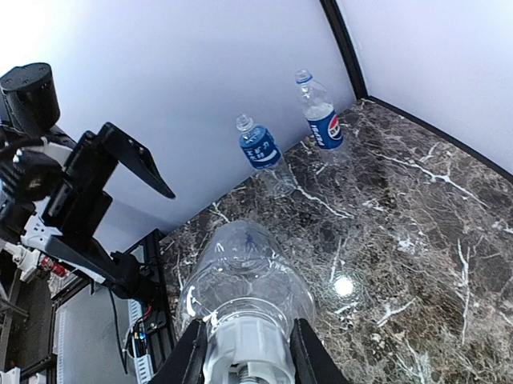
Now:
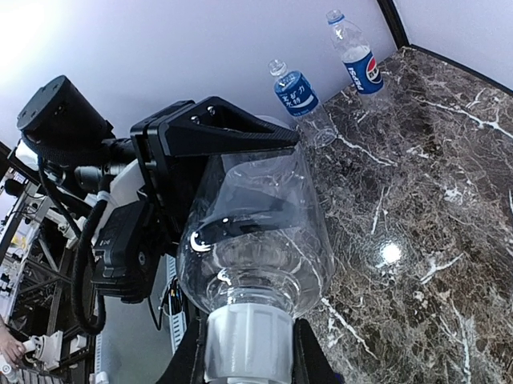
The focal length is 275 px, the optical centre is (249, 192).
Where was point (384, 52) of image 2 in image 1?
[343, 103]
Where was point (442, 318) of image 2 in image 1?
[399, 356]
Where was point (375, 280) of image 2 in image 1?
[335, 325]
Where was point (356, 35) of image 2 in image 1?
[321, 94]
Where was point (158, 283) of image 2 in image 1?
[121, 325]
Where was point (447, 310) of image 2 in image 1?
[403, 348]
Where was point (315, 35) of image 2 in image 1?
[279, 87]
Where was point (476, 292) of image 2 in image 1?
[429, 331]
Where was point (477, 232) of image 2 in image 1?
[428, 278]
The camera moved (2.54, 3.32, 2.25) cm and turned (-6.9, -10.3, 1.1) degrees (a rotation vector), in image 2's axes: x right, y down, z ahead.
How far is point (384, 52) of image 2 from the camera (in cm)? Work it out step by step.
Same point in image 1: (343, 103)
Lens distortion: too large to triangulate
Depth ≈ 62.8 cm
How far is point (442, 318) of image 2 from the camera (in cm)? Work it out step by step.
Same point in image 1: (399, 356)
Lens distortion: too large to triangulate
Depth ≈ 25.9 cm
